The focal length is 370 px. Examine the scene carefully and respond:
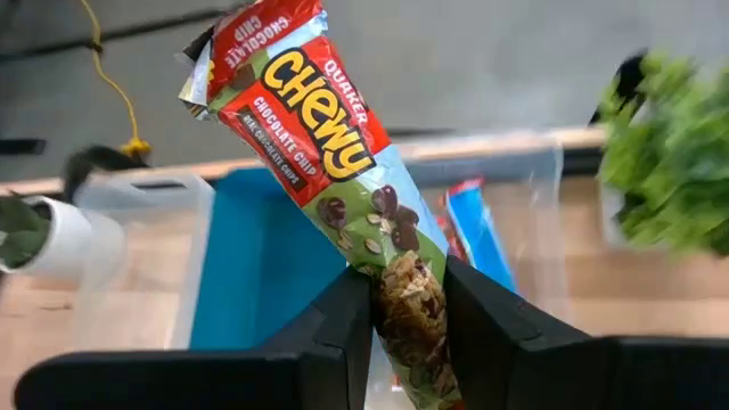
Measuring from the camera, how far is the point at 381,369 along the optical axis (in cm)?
29.2

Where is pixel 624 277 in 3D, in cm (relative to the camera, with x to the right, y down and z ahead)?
(18.3, 5.2, 26.5)

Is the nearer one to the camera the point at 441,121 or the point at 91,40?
the point at 441,121

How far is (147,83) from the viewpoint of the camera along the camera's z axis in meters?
1.81

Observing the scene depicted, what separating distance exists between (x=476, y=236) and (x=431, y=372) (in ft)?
0.62

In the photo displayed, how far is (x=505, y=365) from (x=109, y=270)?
17.81 inches

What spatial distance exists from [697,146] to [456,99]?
125.1cm

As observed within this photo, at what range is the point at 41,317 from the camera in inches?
15.92

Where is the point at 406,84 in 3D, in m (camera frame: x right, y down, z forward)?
(0.133, -0.459, 1.411)

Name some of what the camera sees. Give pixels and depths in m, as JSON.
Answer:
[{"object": "red-and-green Chewy granola bar", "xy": [309, 114], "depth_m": 0.085}, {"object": "blue bin", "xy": [263, 262], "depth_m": 0.350}]

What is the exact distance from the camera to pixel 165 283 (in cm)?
37.4

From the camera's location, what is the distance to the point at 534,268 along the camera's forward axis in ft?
0.93

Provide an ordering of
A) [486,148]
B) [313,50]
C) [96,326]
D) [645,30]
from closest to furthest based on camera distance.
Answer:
[313,50] → [486,148] → [96,326] → [645,30]

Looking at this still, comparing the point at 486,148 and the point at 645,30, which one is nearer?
the point at 486,148

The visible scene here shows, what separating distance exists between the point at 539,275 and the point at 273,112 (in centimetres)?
25.9

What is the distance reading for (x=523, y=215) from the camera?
298 millimetres

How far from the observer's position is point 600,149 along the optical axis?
28.2 cm

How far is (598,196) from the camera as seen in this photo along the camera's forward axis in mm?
286
